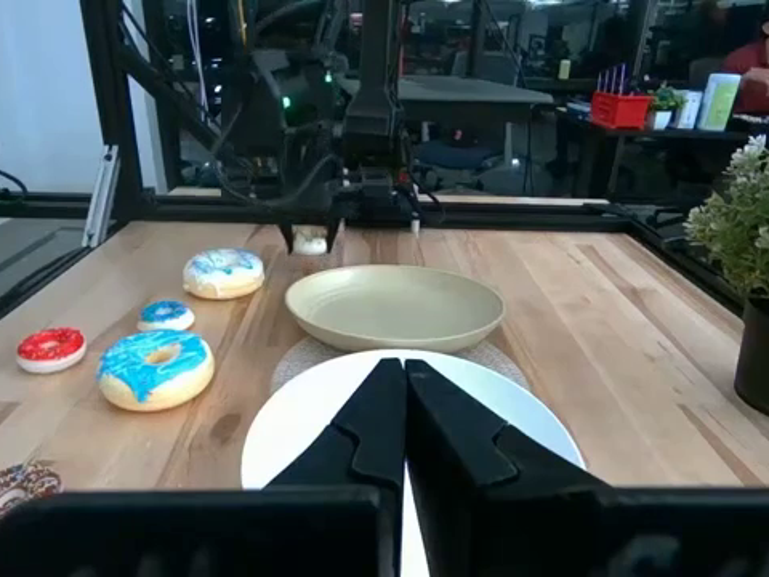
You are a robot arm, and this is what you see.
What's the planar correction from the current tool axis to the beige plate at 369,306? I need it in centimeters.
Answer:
Left 0.1 cm, then down 13.6 cm
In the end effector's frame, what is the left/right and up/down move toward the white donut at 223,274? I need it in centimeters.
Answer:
Left 14.8 cm, then down 11.5 cm
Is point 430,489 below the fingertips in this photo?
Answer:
Yes
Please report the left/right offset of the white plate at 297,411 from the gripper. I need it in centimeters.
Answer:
Left 5.0 cm
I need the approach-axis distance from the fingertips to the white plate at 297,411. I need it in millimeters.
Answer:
Approximately 191 mm
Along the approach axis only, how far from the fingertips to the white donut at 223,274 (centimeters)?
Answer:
Approximately 40.6 cm
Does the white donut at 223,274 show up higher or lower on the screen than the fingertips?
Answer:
Higher
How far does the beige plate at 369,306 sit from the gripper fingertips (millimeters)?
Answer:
Approximately 396 mm
